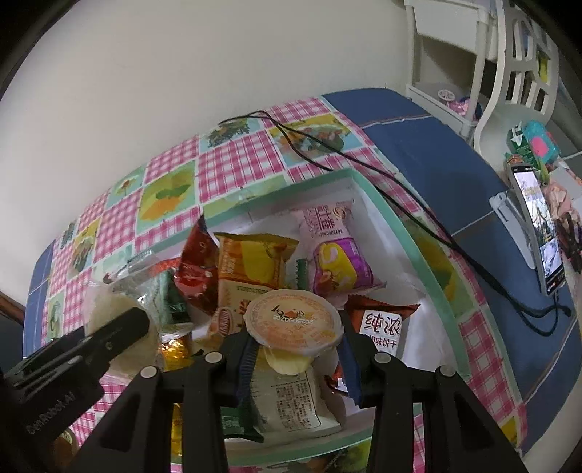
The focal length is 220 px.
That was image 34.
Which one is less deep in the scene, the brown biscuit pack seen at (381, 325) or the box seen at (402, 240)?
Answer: Of the brown biscuit pack seen at (381, 325) and the box seen at (402, 240), the one in front from the camera's view is the brown biscuit pack.
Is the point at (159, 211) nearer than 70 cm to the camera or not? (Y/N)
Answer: Y
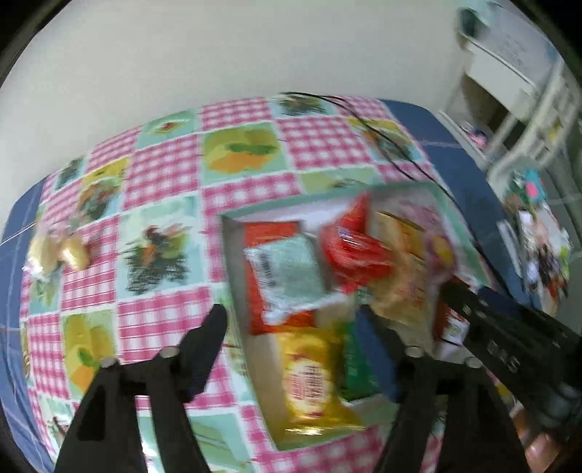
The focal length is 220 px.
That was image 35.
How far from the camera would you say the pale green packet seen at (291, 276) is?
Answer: The camera depth at the pale green packet seen at (291, 276) is 18.2 cm.
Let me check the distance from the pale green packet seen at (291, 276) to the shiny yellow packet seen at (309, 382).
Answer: The segment joining the pale green packet seen at (291, 276) and the shiny yellow packet seen at (309, 382) has a length of 8.5 cm.
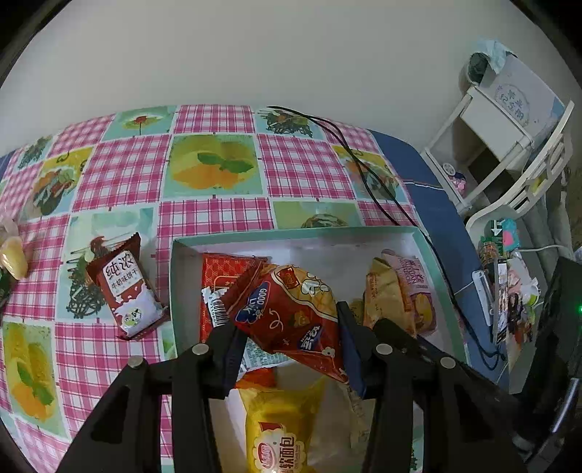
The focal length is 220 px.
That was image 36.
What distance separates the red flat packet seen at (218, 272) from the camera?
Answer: The camera is separated from the red flat packet seen at (218, 272) by 18.1 cm.
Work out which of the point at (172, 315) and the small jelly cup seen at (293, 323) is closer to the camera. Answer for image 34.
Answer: For the point at (172, 315) versus the small jelly cup seen at (293, 323), closer to the camera is the small jelly cup seen at (293, 323).
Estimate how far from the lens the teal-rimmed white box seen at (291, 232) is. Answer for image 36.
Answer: The camera depth at the teal-rimmed white box seen at (291, 232) is 20.6 cm.
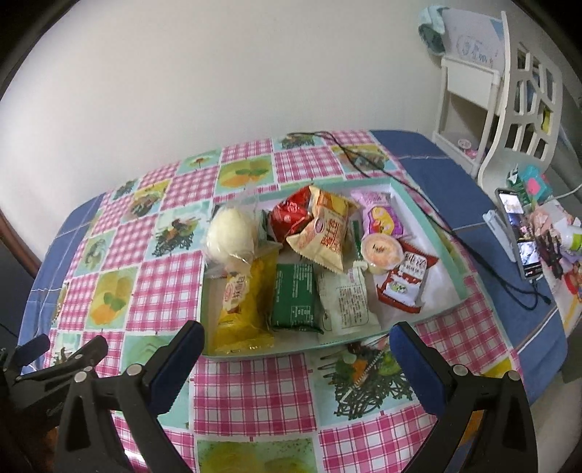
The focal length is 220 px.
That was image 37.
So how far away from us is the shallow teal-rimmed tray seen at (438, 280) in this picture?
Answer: The shallow teal-rimmed tray seen at (438, 280) lies at roughly 24.0 cm from the camera.
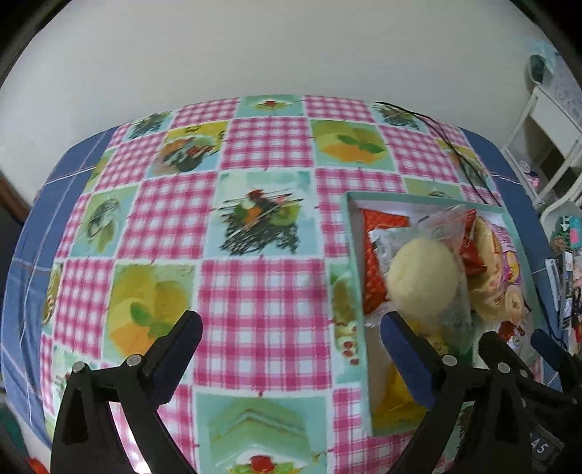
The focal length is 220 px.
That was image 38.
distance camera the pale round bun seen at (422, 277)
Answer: Seen from the camera, the pale round bun seen at (422, 277) lies at a depth of 13.0 cm.
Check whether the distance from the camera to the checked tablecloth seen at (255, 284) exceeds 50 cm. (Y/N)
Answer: N
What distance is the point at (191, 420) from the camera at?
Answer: The point at (191, 420) is at a depth of 14.4 cm.
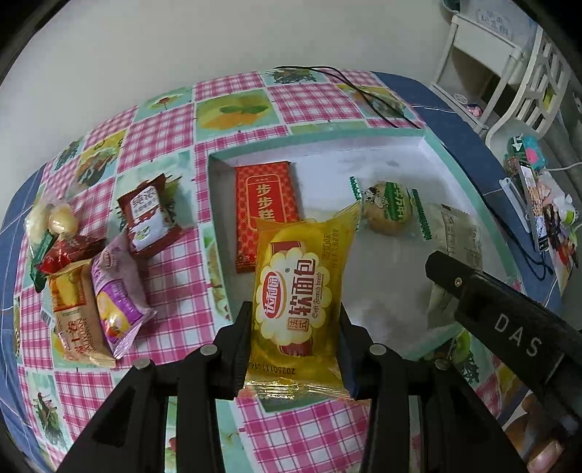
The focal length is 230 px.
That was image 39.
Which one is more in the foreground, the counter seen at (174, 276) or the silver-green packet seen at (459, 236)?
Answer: Looking at the counter seen at (174, 276) and the silver-green packet seen at (459, 236), what sits nearer the lens is the silver-green packet.
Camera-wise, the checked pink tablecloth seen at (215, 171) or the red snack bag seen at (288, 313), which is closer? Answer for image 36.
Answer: Of the checked pink tablecloth seen at (215, 171) and the red snack bag seen at (288, 313), the camera is closer to the red snack bag.
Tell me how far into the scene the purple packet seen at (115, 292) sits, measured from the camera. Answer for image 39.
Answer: The purple packet seen at (115, 292) sits 13.2 cm from the camera.
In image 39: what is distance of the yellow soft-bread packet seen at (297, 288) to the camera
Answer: The yellow soft-bread packet seen at (297, 288) sits 9.2 cm from the camera.
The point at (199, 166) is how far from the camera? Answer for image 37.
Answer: The camera is separated from the point at (199, 166) by 47.0 cm.
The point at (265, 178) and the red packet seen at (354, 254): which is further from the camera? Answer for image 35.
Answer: From the camera's viewpoint, the farther of the point at (265, 178) and the red packet seen at (354, 254) is the point at (265, 178).
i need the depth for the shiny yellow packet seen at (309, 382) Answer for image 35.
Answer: The estimated depth of the shiny yellow packet seen at (309, 382) from the camera is 14.1 cm.
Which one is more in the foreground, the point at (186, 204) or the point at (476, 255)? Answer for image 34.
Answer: The nearer to the camera, of the point at (186, 204) and the point at (476, 255), is the point at (476, 255).
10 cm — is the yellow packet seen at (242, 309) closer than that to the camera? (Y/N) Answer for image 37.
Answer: N
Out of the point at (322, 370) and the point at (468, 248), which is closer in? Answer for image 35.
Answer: Comparing the point at (322, 370) and the point at (468, 248), the smaller distance from the camera belongs to the point at (322, 370).
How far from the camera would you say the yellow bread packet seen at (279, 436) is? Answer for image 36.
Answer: Measured from the camera, the yellow bread packet seen at (279, 436) is 10.3 cm away.
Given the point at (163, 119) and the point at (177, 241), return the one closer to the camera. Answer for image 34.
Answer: Of the point at (163, 119) and the point at (177, 241), the lower depth value goes to the point at (177, 241).
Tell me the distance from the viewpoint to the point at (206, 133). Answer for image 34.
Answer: The distance from the camera to the point at (206, 133) is 36.9 cm.
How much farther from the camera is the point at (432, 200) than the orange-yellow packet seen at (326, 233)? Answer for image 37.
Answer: The point at (432, 200) is more remote from the camera than the orange-yellow packet seen at (326, 233) by 10.8 cm.
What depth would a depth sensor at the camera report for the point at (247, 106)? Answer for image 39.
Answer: The estimated depth of the point at (247, 106) from the camera is 29.4 cm.
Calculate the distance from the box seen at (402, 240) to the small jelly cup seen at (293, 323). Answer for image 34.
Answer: The actual distance between the box seen at (402, 240) and the small jelly cup seen at (293, 323) is close to 13.4 cm.
